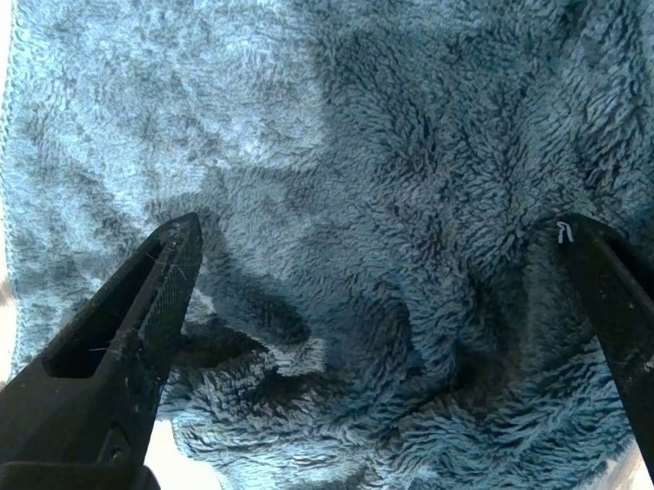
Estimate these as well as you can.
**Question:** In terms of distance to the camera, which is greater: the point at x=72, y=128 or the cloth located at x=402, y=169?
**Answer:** The point at x=72, y=128

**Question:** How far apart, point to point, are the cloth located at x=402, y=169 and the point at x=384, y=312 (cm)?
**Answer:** 3.2 cm

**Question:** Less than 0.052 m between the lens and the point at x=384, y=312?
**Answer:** No

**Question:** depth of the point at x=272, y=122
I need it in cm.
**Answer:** 9.5 cm

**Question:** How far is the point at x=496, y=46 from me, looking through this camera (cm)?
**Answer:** 8.8 cm

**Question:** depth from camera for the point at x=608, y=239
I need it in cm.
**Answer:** 8.6 cm

